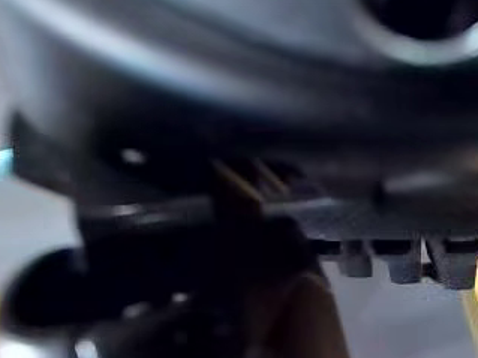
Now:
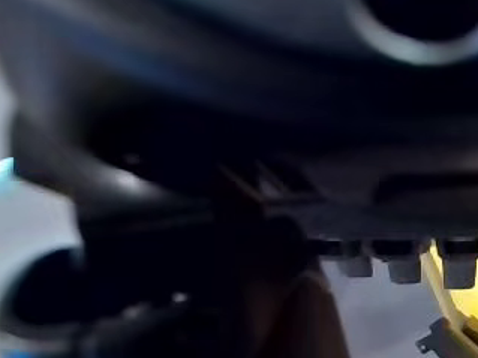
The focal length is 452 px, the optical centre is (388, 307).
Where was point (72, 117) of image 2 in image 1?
on the gripper
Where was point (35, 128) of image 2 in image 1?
on the gripper
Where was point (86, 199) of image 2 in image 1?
on the gripper
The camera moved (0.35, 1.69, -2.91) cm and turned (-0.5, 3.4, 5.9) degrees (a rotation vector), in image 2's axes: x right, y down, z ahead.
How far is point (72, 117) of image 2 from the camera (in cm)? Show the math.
Same point in image 1: it moves with the camera, so can't triangulate
Depth ≈ 5.4 cm
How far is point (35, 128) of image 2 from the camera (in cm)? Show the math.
Same point in image 1: it moves with the camera, so can't triangulate
Depth ≈ 5.6 cm
